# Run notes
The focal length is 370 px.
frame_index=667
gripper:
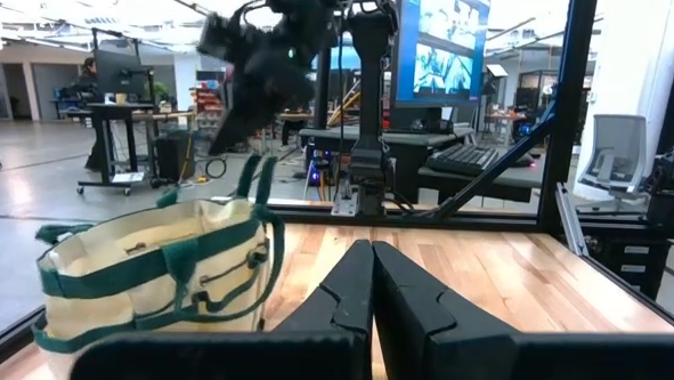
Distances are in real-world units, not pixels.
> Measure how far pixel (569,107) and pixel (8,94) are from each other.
5794 millimeters
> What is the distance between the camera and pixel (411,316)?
67 millimeters
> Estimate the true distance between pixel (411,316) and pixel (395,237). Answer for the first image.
603 millimeters
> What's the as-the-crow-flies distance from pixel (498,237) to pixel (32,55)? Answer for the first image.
5604 millimeters
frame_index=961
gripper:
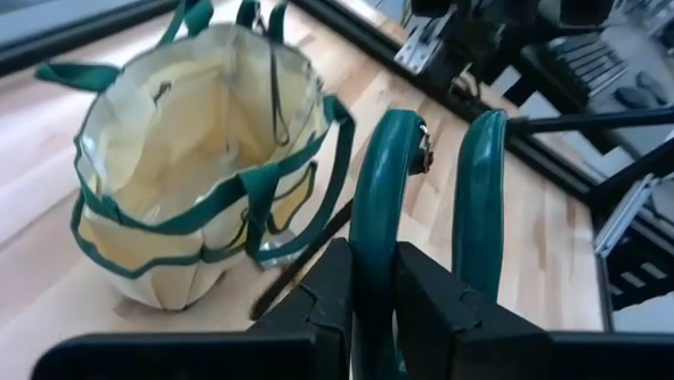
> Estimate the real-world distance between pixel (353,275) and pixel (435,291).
20 millimeters
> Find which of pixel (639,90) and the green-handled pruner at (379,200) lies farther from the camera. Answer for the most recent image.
pixel (639,90)
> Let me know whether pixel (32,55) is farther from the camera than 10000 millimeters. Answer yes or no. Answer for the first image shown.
no
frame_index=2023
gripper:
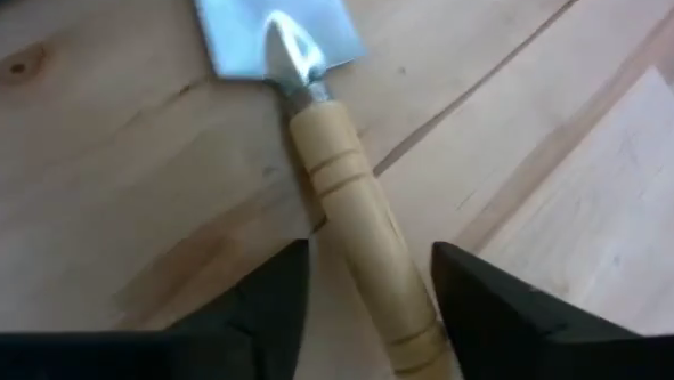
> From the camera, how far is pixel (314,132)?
105 millimeters
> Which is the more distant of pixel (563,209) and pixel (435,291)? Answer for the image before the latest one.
pixel (563,209)
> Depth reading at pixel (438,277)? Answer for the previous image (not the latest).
80 millimeters
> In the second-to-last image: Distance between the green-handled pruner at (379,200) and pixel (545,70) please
924 millimeters
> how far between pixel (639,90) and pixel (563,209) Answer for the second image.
572 millimeters
